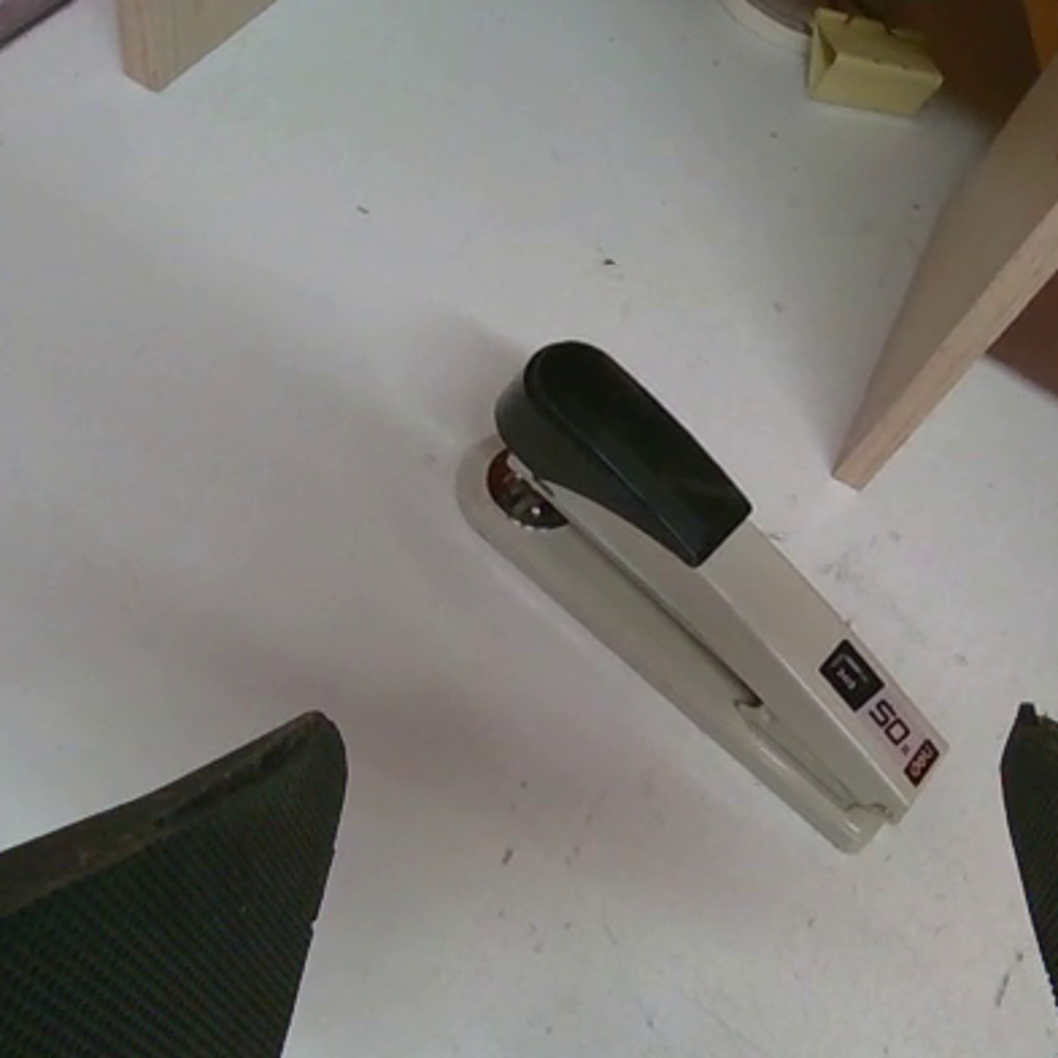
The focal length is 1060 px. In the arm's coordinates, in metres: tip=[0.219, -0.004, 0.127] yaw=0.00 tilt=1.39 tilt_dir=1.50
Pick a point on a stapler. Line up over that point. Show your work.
Stapler: at (589, 489)
Going straight down, the gripper lands at: (502, 919)
Error right in the image ≈ 0.004 m
Error up in the image ≈ 0.092 m
Image right, in the arm's axes = (cos(yaw), sin(yaw)) = (cos(0.00), sin(0.00)) = (1.000, 0.000)
Image up, in the arm's axes = (-sin(yaw), cos(yaw)) = (0.000, 1.000)
Move = error right × image right + error up × image up = 0.004 × (1.000, 0.000) + 0.092 × (0.000, 1.000) = (0.004, 0.092) m
Target = tip + move = (0.219, -0.004) + (0.004, 0.092) = (0.223, 0.088) m
Length of the move = √(0.004² + 0.092²) = 0.092 m
Already lined up (within 0.02 m)? 0.092 ≥ 0.02, so no
